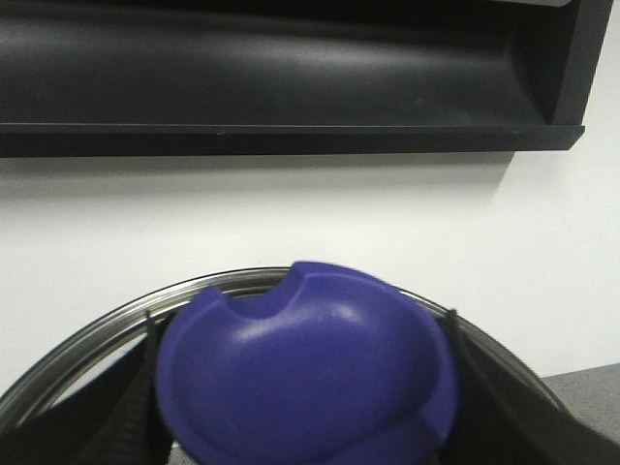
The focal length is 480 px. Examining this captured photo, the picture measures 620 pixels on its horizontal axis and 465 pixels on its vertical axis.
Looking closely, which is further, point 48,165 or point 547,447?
point 48,165

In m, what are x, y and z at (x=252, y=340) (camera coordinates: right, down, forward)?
(-0.012, 0.025, 0.096)

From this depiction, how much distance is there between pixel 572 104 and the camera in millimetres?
406

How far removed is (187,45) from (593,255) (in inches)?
19.58

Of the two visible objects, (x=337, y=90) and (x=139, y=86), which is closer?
(x=139, y=86)

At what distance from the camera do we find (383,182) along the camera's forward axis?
450 millimetres

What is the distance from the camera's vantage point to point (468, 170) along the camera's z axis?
1.555 feet

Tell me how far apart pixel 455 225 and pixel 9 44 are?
0.404 meters

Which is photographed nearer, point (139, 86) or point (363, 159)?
point (139, 86)

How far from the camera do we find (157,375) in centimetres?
8.6

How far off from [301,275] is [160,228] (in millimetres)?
321

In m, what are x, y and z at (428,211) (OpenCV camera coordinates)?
(0.117, -0.002, 0.475)

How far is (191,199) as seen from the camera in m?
0.401

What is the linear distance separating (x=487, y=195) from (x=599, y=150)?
0.137 meters

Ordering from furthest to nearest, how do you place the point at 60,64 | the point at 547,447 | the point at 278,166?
the point at 278,166 → the point at 60,64 → the point at 547,447

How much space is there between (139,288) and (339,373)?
35.2cm

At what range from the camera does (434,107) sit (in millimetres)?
393

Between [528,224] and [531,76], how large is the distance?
169 mm

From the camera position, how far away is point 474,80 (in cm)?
41.0

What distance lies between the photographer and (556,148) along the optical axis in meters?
0.420

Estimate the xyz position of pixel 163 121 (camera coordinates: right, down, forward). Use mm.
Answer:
(-100, -62, 325)

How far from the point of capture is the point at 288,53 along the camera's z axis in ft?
1.183

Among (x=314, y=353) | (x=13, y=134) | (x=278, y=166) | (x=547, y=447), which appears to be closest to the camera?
(x=547, y=447)
